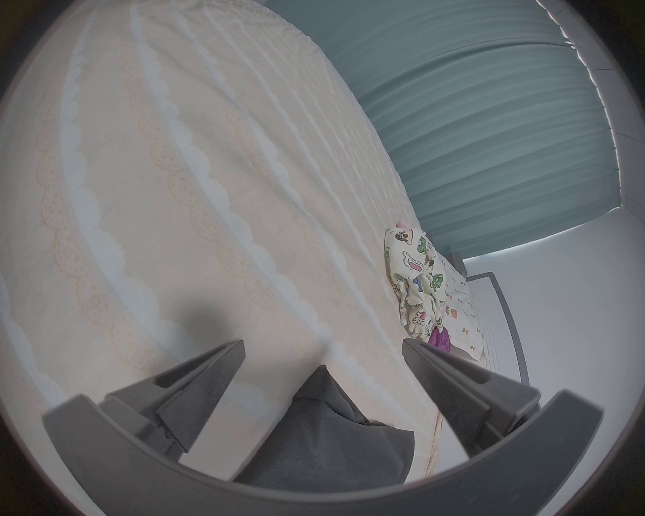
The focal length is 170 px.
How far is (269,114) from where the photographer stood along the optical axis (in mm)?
166

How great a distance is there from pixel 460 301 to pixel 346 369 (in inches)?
38.61

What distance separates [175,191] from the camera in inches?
3.27

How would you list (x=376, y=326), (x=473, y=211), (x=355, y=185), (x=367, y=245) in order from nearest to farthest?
(x=376, y=326) → (x=367, y=245) → (x=355, y=185) → (x=473, y=211)

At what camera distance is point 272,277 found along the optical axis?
126 millimetres

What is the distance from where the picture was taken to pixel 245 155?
0.425 ft

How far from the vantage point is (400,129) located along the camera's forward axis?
3.541ft

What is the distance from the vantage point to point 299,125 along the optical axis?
0.695ft

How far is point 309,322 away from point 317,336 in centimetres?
1.6

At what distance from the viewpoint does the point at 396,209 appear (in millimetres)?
557

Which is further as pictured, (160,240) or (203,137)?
(203,137)

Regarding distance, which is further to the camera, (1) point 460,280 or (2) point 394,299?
(1) point 460,280

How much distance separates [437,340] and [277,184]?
595mm

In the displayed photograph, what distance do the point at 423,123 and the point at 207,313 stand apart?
5.214 ft

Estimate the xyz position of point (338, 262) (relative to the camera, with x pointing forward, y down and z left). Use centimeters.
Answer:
(19.7, 0.5, -2.0)

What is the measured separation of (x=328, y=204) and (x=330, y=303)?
0.392ft

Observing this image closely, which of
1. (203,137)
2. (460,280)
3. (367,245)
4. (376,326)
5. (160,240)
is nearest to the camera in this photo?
(160,240)

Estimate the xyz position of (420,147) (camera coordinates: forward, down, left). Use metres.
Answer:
(1.092, -0.841, -0.760)

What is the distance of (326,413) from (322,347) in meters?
0.057

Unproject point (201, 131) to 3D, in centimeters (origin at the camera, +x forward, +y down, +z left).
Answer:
(10.0, -9.8, 9.3)

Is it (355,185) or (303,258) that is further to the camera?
(355,185)

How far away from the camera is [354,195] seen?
289mm

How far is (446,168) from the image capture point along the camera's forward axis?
1078 mm
